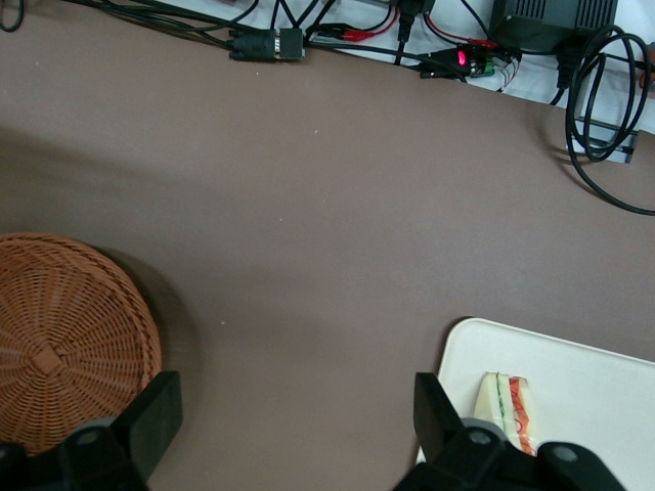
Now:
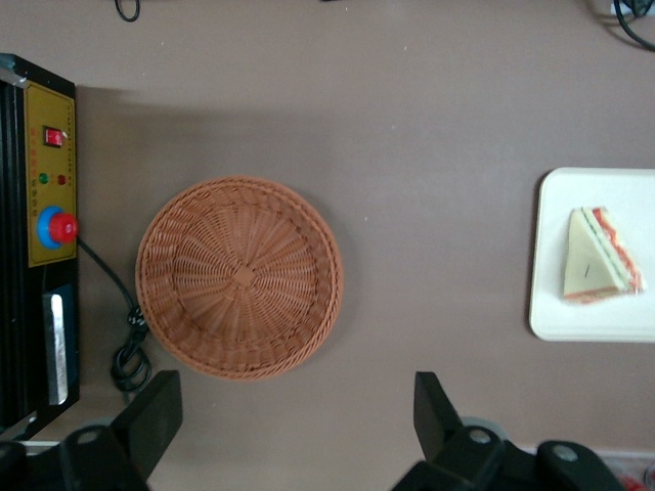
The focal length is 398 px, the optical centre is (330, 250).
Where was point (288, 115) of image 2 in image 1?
[160, 176]
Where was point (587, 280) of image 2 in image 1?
hidden
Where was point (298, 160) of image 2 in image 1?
[158, 231]
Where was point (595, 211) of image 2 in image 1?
[512, 382]
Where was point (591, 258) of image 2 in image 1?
hidden
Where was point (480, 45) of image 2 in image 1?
[406, 148]
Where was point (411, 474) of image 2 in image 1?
on the gripper
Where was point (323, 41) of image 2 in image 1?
[223, 103]
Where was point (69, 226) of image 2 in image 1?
out of view
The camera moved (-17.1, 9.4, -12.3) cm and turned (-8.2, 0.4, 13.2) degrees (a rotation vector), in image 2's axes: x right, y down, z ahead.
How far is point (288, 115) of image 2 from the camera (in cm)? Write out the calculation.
Same point in image 1: (160, 176)
Lens distortion: small
With the camera's turn undone = (160, 176) rotated by (8.2, -0.4, -13.2) degrees = (132, 159)
Parallax in x = 132 − 288 = -156 px
Pixels from centre = 132 − 330 = -198 px
Depth = (focal length × move right − pixels from centre × move ahead) ÷ parallax = (398 × (-17.1) − (-198) × (-12.3)) ÷ (-156) = (-6805.8 − 2435.4) ÷ (-156) = -9241.2 ÷ (-156) = 59.2 cm
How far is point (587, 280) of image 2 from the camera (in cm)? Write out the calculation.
Same point in image 1: hidden, so can't triangulate
Depth ≈ 56.9 cm
